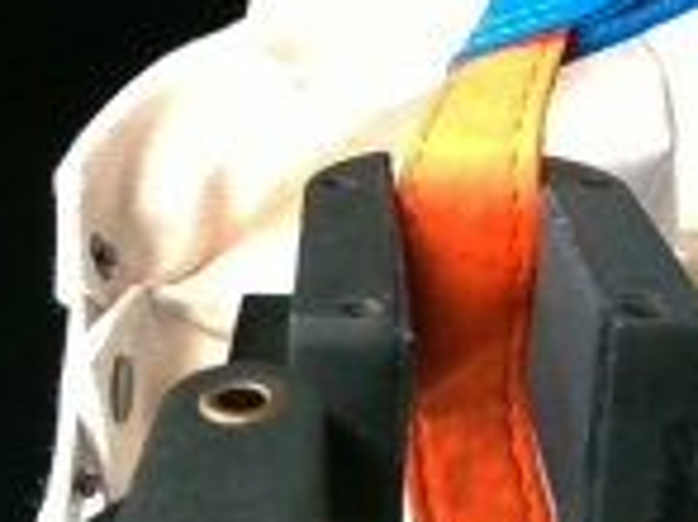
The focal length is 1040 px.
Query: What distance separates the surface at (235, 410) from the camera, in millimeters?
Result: 74 mm, roughly.
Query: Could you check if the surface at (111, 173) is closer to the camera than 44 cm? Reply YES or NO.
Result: YES
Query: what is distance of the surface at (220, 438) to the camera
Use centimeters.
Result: 6.9 cm.
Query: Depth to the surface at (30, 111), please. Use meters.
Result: 1.313 m, roughly.
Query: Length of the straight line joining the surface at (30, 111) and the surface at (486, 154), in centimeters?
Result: It's about 129.3 cm.
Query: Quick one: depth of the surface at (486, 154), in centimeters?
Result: It's 10.4 cm away.
